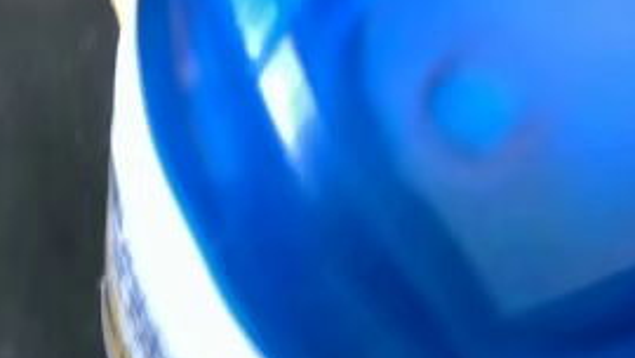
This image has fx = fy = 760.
| estimated depth of the surface at [415, 328] (mm) | 47 |
| 3D dist the surface at [513, 272] to the surface at [210, 309] (mm) | 25 |
| range to the surface at [175, 293] (mm) | 69 |
| the surface at [83, 27] / the surface at [255, 20] distance (mm) | 186 |
| the surface at [255, 20] depth (from camera) (mm) | 46 |
| the surface at [83, 27] vs the surface at [210, 309] closest | surface at [210, 309] |
